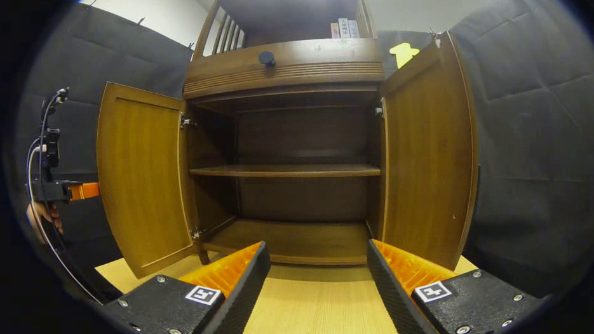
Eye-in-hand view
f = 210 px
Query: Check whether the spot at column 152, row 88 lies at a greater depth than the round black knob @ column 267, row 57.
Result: yes
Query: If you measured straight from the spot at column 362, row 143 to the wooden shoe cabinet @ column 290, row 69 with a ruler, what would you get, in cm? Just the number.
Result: 42.3
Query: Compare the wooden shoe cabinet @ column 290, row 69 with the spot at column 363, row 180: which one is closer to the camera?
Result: wooden shoe cabinet @ column 290, row 69
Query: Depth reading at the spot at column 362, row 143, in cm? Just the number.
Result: 72.0
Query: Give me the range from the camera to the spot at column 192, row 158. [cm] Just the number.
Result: 54.2
